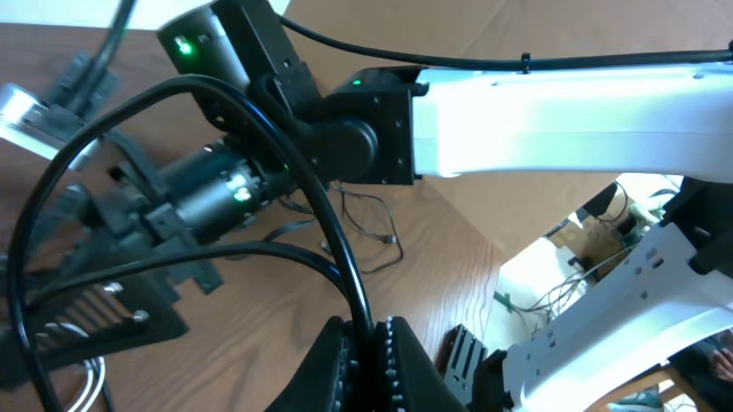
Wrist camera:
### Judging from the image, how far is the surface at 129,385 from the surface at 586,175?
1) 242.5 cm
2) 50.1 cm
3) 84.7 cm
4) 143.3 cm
3

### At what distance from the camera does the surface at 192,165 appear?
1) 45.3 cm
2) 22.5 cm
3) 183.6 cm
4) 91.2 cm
2

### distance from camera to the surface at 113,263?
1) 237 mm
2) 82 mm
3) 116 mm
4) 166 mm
4

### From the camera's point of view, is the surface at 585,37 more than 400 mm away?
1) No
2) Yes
2

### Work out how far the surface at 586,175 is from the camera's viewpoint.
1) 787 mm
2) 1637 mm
1

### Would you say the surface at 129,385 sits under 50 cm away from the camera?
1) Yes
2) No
1

